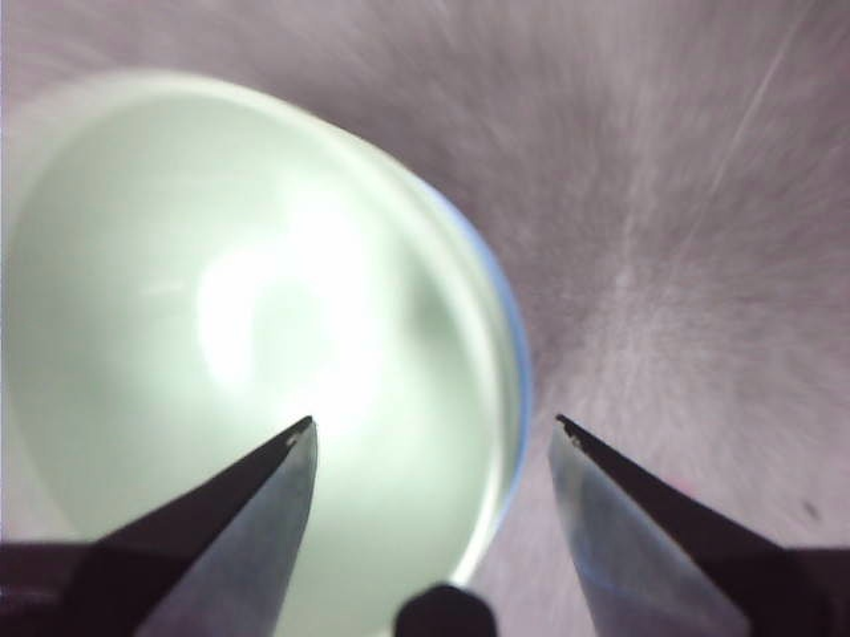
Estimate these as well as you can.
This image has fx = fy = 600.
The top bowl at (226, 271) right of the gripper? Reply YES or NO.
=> NO
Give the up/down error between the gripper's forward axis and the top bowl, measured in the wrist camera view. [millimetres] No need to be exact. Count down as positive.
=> -12
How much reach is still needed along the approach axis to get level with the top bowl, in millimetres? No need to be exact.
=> 85
